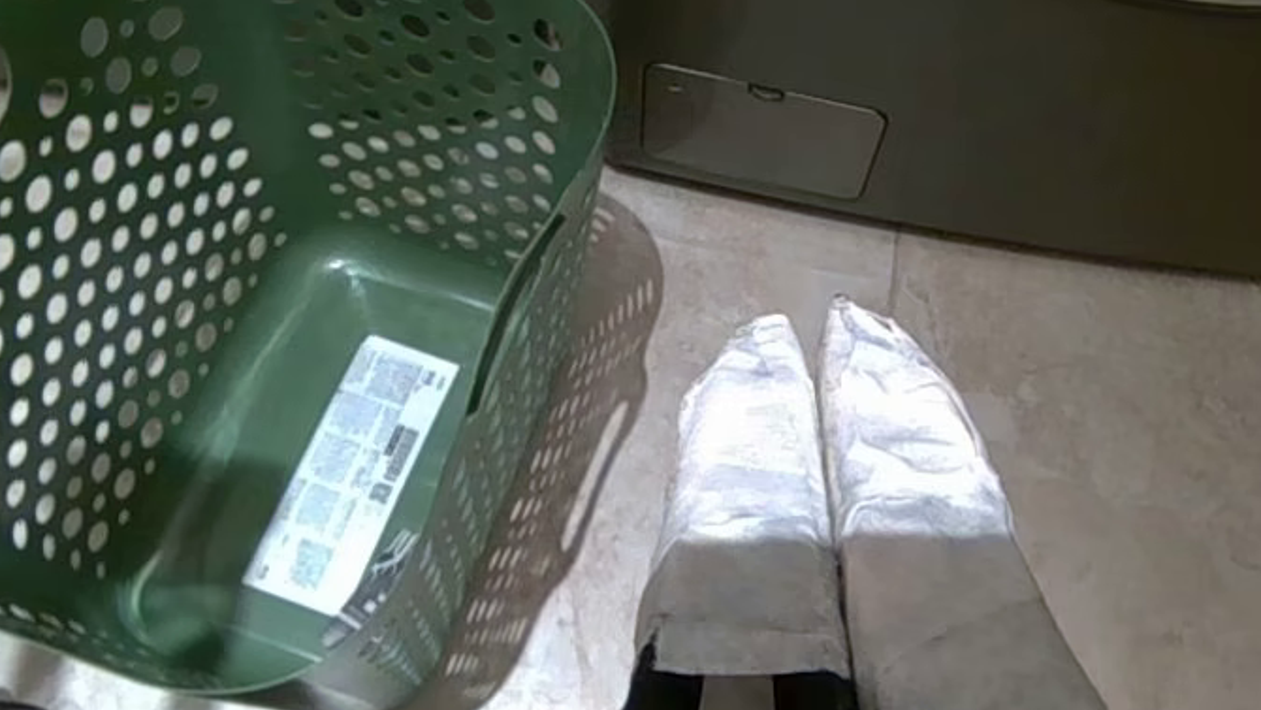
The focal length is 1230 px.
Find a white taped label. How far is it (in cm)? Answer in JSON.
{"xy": [351, 477], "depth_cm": 83.6}
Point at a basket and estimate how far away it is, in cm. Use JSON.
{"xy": [157, 398], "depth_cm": 77.7}
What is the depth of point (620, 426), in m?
0.867
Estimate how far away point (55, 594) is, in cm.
70.2
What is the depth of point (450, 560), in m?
0.633
